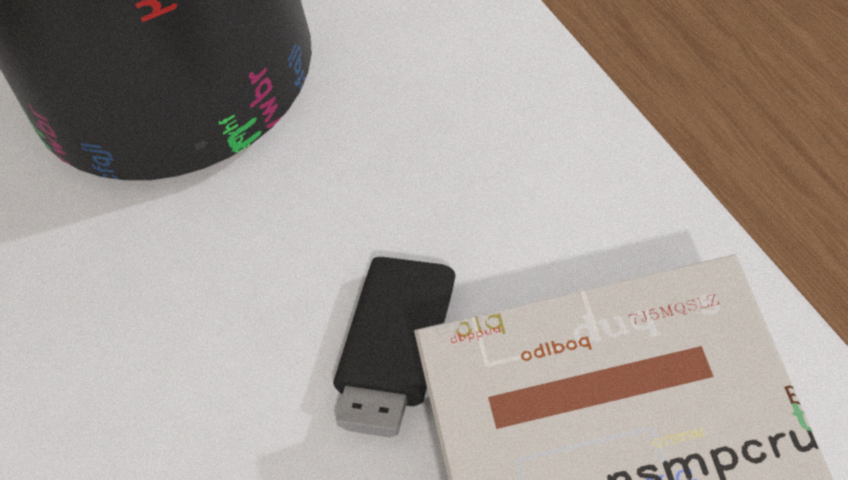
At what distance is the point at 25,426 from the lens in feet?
0.976

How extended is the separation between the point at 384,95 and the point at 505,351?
10.8 centimetres

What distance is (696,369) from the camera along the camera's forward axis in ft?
0.826

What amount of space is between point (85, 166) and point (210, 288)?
4.9 cm

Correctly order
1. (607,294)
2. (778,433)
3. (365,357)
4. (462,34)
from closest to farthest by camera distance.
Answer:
(778,433), (607,294), (365,357), (462,34)

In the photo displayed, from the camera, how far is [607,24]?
1446mm

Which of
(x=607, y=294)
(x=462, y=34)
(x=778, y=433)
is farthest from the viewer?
(x=462, y=34)

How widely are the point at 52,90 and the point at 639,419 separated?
159mm

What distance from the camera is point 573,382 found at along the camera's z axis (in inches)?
9.98

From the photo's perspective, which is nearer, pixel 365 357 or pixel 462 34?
pixel 365 357

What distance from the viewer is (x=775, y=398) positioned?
0.246m

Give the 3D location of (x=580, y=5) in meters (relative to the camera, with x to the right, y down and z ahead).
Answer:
(0.179, -0.268, 1.468)

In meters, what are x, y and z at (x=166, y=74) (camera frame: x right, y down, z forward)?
(-0.060, -0.039, 0.301)

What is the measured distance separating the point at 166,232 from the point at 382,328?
69 millimetres

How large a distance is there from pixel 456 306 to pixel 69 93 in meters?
0.105

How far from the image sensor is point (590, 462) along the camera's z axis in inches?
9.57

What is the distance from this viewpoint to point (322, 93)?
34.7 cm

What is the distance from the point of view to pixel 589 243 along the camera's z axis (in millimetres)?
308

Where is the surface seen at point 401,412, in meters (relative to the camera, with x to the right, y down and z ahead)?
(-0.005, 0.038, 0.281)

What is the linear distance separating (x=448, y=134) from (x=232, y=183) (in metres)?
0.057

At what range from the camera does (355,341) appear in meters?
0.291

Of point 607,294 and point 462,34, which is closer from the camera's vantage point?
point 607,294
